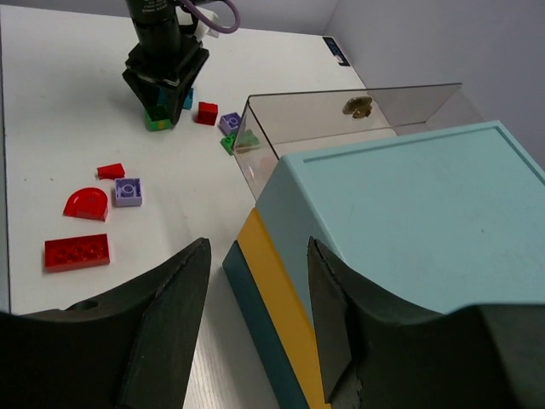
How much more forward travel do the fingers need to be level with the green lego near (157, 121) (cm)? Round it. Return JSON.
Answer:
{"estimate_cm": 35}
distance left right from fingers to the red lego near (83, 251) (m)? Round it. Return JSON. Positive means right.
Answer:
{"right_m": -0.21}
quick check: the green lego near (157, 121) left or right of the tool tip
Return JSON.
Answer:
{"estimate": "left"}
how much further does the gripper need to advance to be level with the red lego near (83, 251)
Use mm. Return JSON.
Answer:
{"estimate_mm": 120}
